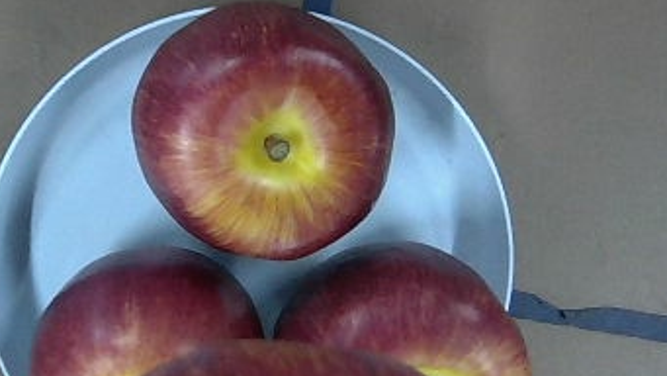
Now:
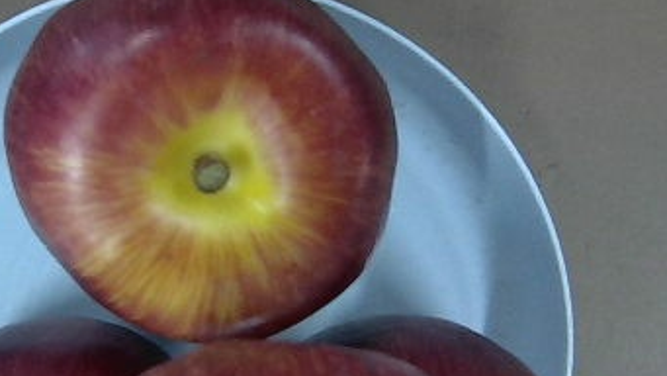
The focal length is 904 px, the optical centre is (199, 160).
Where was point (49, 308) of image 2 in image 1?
[142, 239]
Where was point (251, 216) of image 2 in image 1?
[302, 176]
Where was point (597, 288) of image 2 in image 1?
[533, 224]
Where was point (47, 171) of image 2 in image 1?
[173, 148]
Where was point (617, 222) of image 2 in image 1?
[548, 176]
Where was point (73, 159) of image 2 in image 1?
[190, 141]
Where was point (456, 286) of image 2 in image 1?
[432, 220]
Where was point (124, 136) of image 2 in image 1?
[223, 126]
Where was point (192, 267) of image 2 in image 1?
[265, 209]
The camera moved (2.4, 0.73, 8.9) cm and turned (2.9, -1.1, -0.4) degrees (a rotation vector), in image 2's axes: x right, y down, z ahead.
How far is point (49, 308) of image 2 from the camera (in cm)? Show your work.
Same point in image 1: (142, 239)
Lens distortion: small
Without the rotation = (142, 239) rotated by (-2.9, 1.1, 0.4) degrees = (158, 285)
Disparity in x = 158 − 49 = 109 px
Pixels from centre = 158 − 199 = -41 px
Depth = (focal length × move right − pixels from centre × move ahead) ÷ disparity = (904 × 2.4 − (-41) × 8.9) ÷ 109 = (2169.6 − (-364.9)) ÷ 109 = 2534.5 ÷ 109 = 23.3 cm
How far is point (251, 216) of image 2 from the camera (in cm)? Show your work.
Same point in image 1: (302, 176)
Lens distortion: small
Without the rotation = (302, 176) rotated by (-2.9, 1.1, 0.4) degrees = (320, 223)
Disparity in x = 320 − 251 = 69 px
Pixels from centre = 320 − 199 = 121 px
Depth = (focal length × move right − pixels from centre × move ahead) ÷ disparity = (904 × 2.4 − 121 × 8.9) ÷ 69 = (2169.6 − 1076.9) ÷ 69 = 1092.7 ÷ 69 = 15.8 cm
